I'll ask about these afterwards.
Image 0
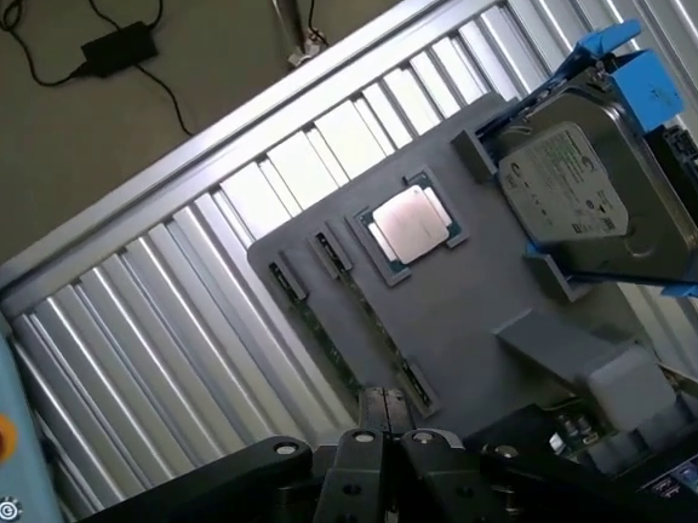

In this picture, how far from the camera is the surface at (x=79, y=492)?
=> About 34.0 centimetres.
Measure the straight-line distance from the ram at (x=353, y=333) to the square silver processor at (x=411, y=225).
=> About 8.4 centimetres.
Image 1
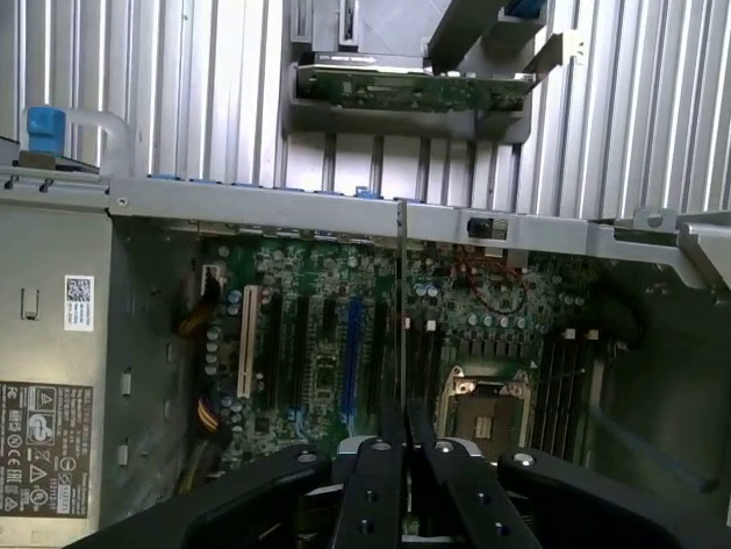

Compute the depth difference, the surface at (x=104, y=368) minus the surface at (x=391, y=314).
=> About -15.9 centimetres.
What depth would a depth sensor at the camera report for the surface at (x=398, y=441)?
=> About 11.2 centimetres.
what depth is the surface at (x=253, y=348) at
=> About 35.6 centimetres.
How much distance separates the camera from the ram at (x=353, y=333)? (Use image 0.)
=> About 33.1 centimetres.
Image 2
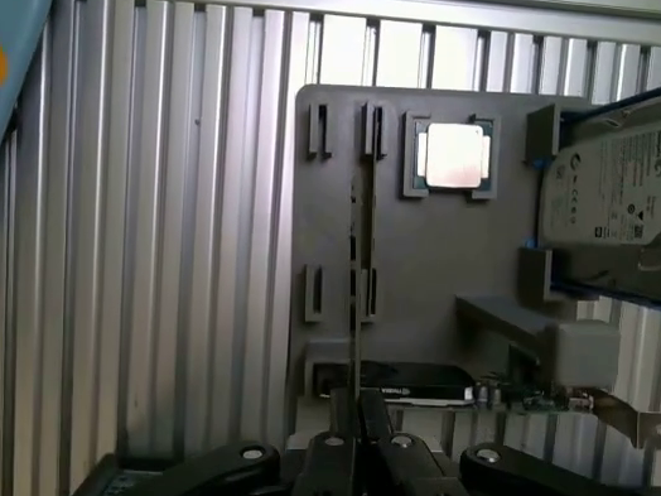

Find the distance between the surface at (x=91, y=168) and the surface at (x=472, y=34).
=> About 28.3 centimetres.
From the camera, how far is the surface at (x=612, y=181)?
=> About 27.9 centimetres.
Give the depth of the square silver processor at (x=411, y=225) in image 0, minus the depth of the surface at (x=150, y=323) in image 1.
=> 5.3 centimetres.
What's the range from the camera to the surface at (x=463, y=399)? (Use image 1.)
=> About 37.5 centimetres.
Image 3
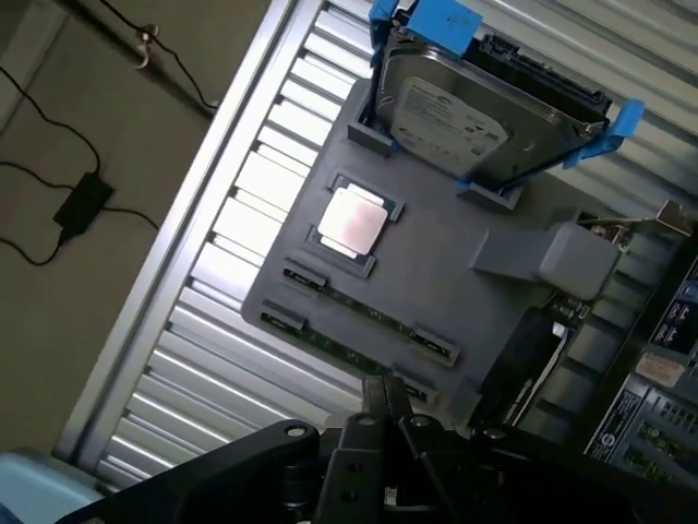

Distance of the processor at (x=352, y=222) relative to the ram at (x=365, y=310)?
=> About 6.9 centimetres.
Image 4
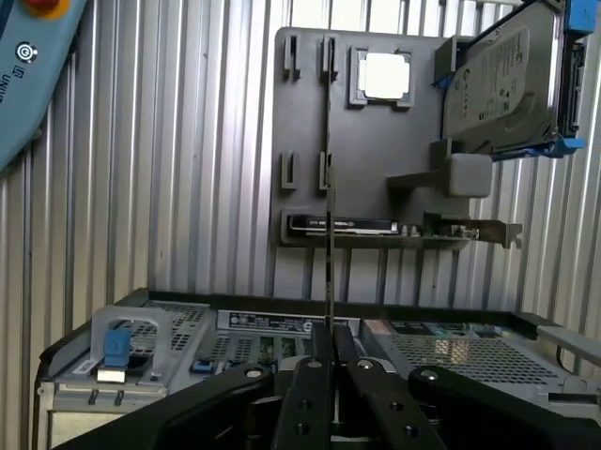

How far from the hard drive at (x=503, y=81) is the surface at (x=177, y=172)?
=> About 29.5 centimetres.
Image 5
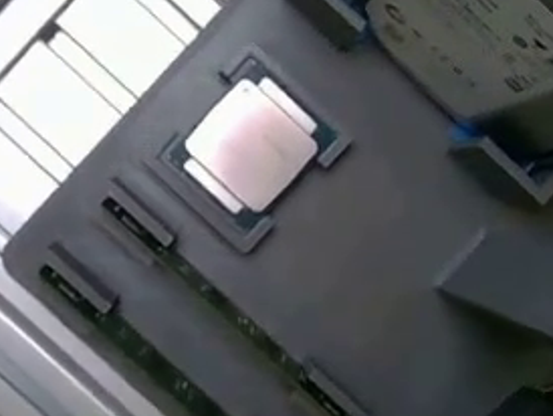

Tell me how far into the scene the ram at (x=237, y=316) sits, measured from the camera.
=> About 32.7 centimetres.
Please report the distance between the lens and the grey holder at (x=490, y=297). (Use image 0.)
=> About 33.0 centimetres.
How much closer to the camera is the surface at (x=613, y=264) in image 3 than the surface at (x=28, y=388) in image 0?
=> 14.8 centimetres.
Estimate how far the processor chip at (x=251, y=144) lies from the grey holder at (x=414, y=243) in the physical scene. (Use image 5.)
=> About 8.0 centimetres.
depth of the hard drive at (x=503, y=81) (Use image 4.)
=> About 28.0 centimetres.
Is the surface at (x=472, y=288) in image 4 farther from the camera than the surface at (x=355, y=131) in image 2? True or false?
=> True.
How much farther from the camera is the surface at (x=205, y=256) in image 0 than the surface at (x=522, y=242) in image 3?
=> 9.0 centimetres.
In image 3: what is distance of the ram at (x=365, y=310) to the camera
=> About 32.9 centimetres.
